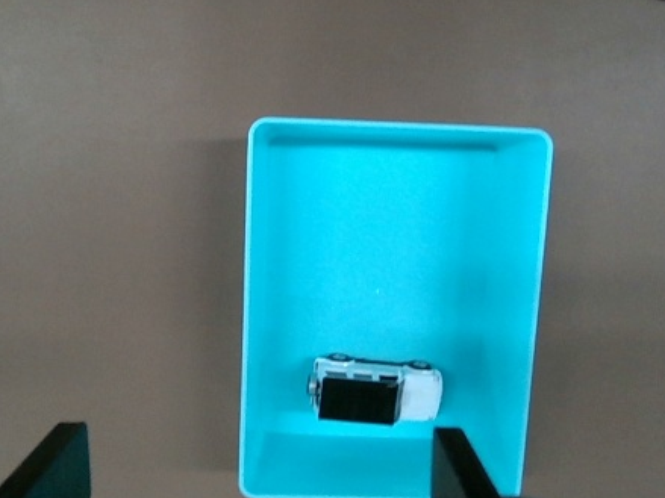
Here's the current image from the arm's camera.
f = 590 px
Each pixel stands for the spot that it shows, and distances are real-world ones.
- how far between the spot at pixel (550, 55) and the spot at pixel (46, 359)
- 52.8 centimeters.
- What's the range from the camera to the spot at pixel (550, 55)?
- 51.1 centimeters.
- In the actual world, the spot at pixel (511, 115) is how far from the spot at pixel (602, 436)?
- 31.2 centimeters.
